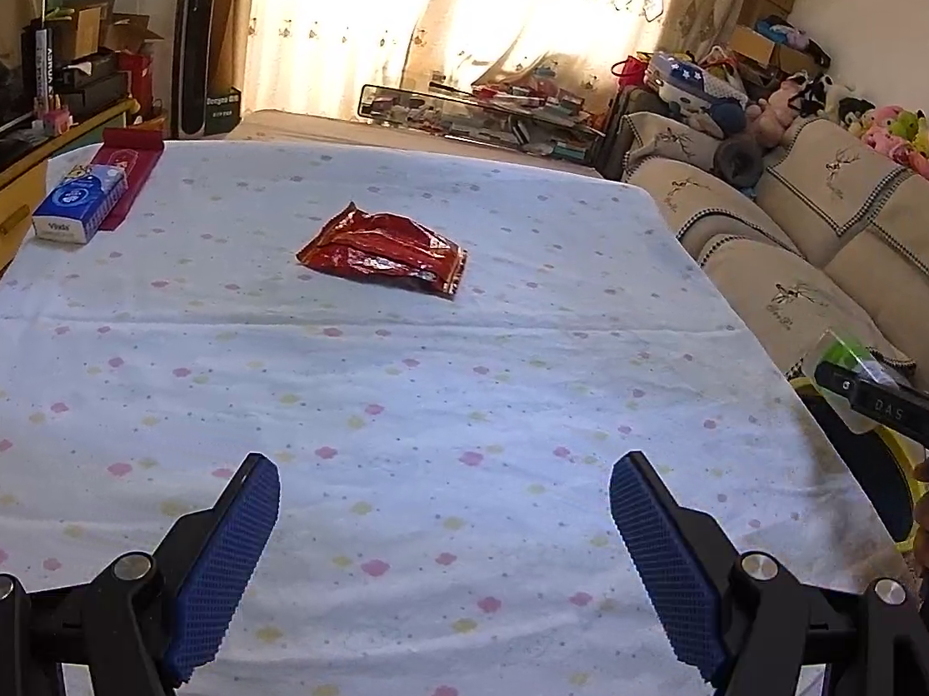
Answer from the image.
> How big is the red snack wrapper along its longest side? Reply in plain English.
I'd guess 0.111 m.
